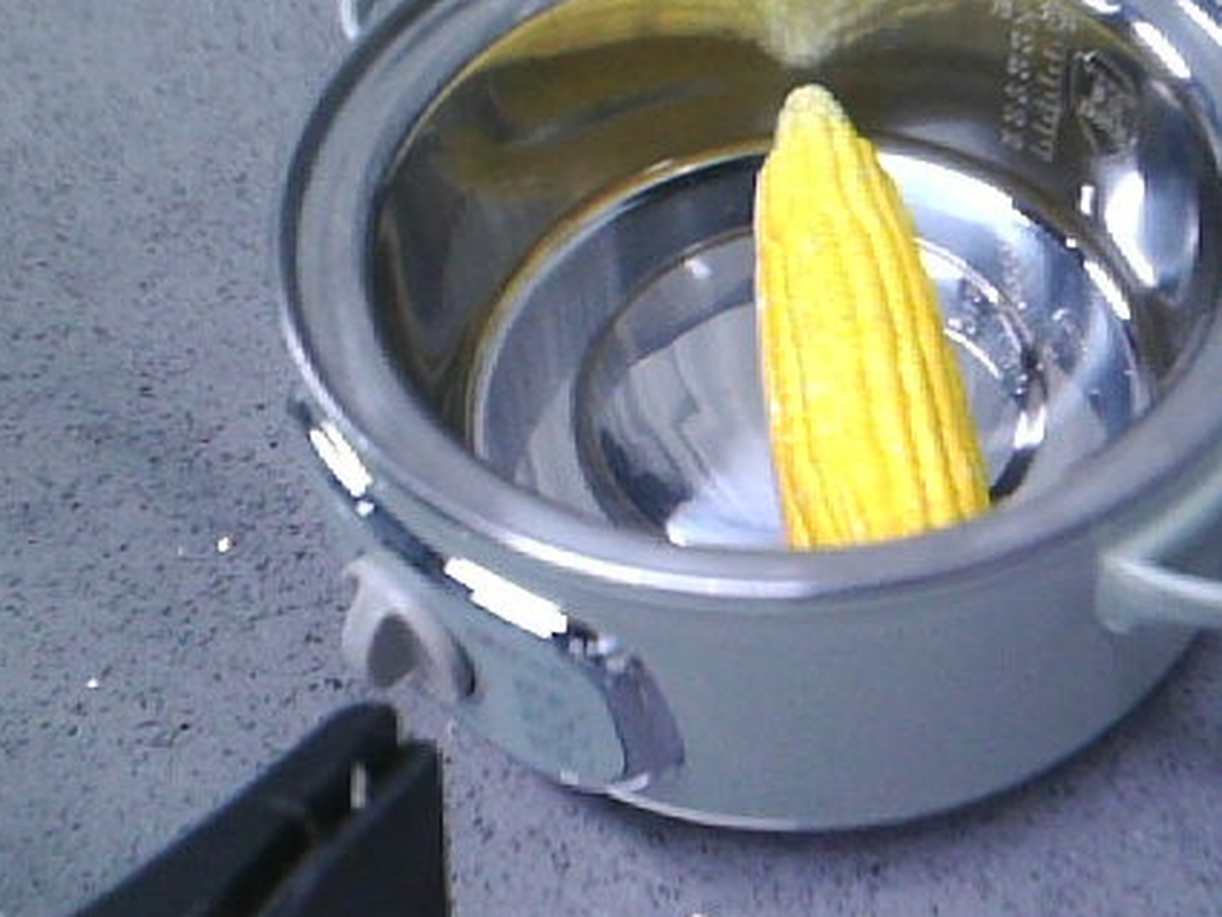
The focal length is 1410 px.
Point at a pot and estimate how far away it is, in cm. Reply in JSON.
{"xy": [518, 251], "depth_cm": 40.5}
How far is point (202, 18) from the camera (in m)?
0.586
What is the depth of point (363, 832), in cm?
9.9
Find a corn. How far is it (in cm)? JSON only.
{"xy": [878, 455], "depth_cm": 32.6}
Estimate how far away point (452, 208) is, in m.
0.371
